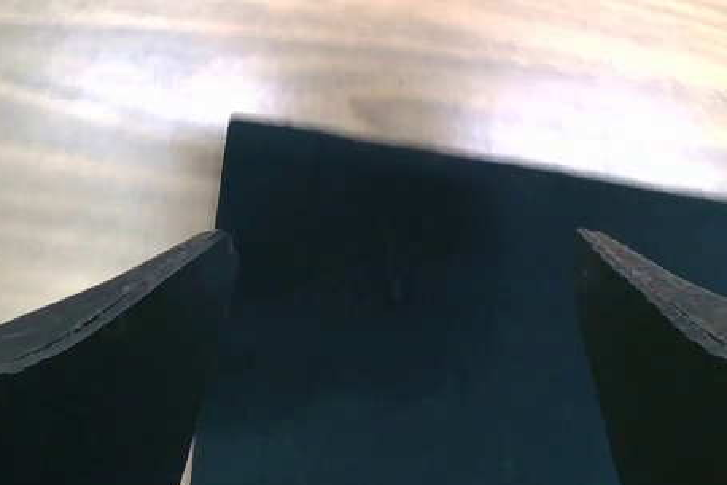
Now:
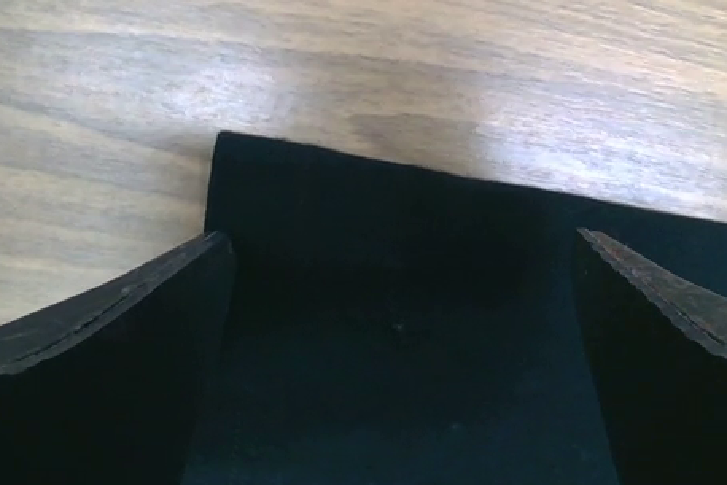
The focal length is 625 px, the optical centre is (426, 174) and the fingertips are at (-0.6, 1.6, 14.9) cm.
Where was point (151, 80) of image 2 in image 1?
[171, 69]
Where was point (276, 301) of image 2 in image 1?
[284, 268]
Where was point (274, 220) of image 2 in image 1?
[282, 194]
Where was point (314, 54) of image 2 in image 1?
[316, 45]
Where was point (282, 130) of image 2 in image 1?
[287, 112]
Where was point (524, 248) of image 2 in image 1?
[507, 219]
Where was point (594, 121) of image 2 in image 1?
[567, 102]
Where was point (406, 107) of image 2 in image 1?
[399, 91]
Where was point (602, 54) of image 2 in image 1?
[572, 43]
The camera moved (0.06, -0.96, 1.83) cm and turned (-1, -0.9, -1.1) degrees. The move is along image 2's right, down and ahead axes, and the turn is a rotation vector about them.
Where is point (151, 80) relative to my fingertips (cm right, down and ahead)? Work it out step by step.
Match in image 1: (171, 69)
Lens distortion: small
Corrected for the turn = (171, 69) rotated by (1, 0.9, 1.1) degrees = (184, 54)
Disparity in x = 184 - 151 = 33 px
Pixels from centre = 184 - 426 = -242 px
Depth = (focal length * move right - pixels from centre * move ahead) / disparity = (625 * 0.06 - (-242) * 1.83) / 33 = (37.5 - (-442.86)) / 33 = 480.36 / 33 = 14.6 cm
Right of the camera = (x - centre x) * depth / focal length = (151 - 426) * 14.6 / 625 = -6.4 cm
Down from the camera = (y - centre y) * depth / focal length = (80 - 174) * 14.6 / 625 = -2.2 cm
Offset = (right, down, depth) - fingertips = (-6.4, -2.2, 14.6) - (-0.6, 1.6, 14.9) = (-5.8, -3.8, -0.3) cm
Between the fingers? no
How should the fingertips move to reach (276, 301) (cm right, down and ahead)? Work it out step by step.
Match in image 1: (284, 268)
Lens distortion: small
Corrected for the turn = (284, 268) rotated by (1, 0.9, 1.1) degrees = (293, 254)
Disparity in y = 254 - 301 = -47 px
Pixels from centre = 254 - 174 = 80 px
Depth = (focal length * move down - pixels from centre * move ahead) / disparity = (625 * (-0.96) - 80 * 1.83) / (-47) = (-600 - 146.4) / (-47) = -746.4 / (-47) = 15.9 cm
Right of the camera = (x - centre x) * depth / focal length = (276 - 426) * 15.9 / 625 = -3.8 cm
Down from the camera = (y - centre y) * depth / focal length = (301 - 174) * 15.9 / 625 = 3.2 cm
Offset = (right, down, depth) - fingertips = (-3.8, 3.2, 15.9) - (-0.6, 1.6, 14.9) = (-3.2, 1.6, 1.0) cm
Between the fingers? maybe
